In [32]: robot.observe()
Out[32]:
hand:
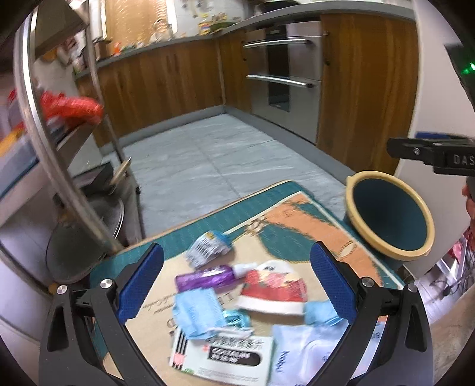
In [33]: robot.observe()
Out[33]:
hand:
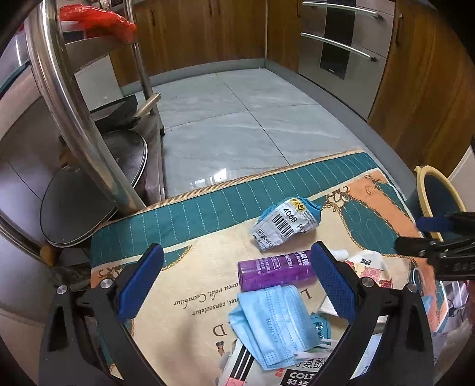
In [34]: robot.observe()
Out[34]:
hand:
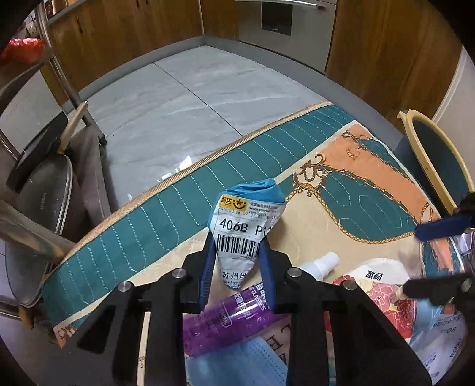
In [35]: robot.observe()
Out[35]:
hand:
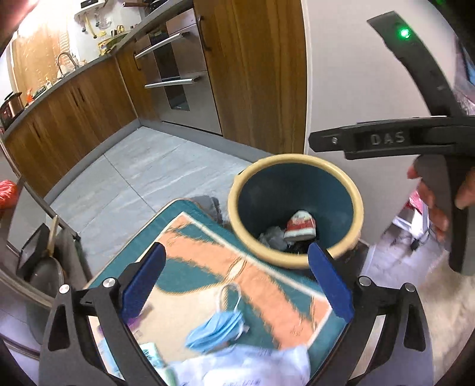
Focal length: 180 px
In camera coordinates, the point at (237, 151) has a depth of 829 mm.
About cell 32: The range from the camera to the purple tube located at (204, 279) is 241 mm.
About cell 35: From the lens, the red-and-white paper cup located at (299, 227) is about 466 mm away.
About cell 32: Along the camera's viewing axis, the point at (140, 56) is 956 mm out.
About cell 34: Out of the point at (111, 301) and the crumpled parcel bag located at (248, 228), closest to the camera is the point at (111, 301).
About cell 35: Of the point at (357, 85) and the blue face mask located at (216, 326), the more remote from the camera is the point at (357, 85).
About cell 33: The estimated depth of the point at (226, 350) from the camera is 135 mm.
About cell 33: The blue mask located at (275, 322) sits 123 mm from the camera.
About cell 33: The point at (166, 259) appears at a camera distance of 193 mm.
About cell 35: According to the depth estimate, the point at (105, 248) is 611 mm from the camera.
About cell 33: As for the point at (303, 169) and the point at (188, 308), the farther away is the point at (303, 169).
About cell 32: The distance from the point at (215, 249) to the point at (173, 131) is 1392 mm.
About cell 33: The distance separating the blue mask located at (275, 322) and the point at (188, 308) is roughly 92 mm.
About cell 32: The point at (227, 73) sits 1256 mm from the camera.
